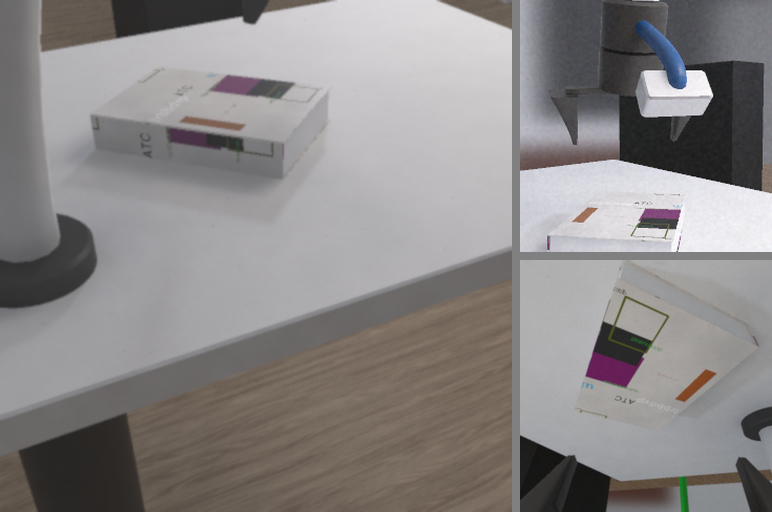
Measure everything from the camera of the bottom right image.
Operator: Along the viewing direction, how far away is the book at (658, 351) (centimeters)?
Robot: Around 16.9 centimeters
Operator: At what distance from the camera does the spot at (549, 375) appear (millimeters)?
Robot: Around 253 millimeters
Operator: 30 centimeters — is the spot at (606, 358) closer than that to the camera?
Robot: Yes
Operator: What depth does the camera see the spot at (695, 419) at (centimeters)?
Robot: Around 32.8 centimeters
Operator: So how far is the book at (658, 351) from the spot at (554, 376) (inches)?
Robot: Around 6.0 inches
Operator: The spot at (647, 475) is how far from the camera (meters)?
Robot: Around 0.628 meters
